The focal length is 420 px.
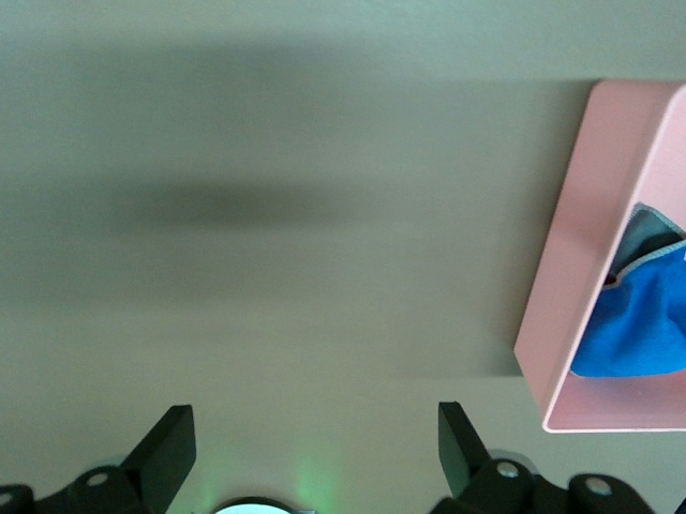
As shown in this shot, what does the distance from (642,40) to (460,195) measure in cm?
18.0

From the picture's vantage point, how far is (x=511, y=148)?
0.362 metres

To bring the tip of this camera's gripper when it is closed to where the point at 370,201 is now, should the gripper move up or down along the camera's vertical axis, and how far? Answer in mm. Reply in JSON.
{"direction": "up", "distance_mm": 112}

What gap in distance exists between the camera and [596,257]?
1.063ft

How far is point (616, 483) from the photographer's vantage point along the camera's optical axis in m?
0.094

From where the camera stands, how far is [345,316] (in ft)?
1.468

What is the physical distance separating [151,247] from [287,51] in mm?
221

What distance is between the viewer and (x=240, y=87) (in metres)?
0.329

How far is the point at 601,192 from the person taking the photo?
1.049 ft

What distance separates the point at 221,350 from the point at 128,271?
0.131m

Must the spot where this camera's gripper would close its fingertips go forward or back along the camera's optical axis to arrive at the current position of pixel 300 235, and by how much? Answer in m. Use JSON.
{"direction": "forward", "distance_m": 0.233}

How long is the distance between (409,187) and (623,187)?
0.164 meters

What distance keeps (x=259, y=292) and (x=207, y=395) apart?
6.63 inches

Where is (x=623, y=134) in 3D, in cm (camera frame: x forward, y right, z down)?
(29.5, 20.0, -9.0)

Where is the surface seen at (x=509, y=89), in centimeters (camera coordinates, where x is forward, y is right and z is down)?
(33.7, 13.4, -13.9)

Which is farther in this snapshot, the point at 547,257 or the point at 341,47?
the point at 547,257

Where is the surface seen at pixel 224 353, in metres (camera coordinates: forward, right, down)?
(0.467, -0.137, 0.108)

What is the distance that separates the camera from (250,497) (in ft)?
1.996

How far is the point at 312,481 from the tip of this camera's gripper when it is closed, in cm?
50.5

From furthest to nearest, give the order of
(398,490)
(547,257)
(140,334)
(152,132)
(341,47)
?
(398,490)
(140,334)
(547,257)
(152,132)
(341,47)

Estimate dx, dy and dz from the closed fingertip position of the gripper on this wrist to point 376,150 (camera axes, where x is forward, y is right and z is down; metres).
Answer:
(0.194, 0.038, -0.153)

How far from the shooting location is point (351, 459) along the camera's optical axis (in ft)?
1.877

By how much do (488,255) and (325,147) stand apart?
0.195 metres

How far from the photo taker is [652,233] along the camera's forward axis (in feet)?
1.250

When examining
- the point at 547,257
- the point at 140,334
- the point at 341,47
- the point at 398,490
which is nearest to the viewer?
the point at 341,47

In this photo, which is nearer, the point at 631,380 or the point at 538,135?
the point at 538,135

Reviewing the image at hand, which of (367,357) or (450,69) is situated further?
(367,357)
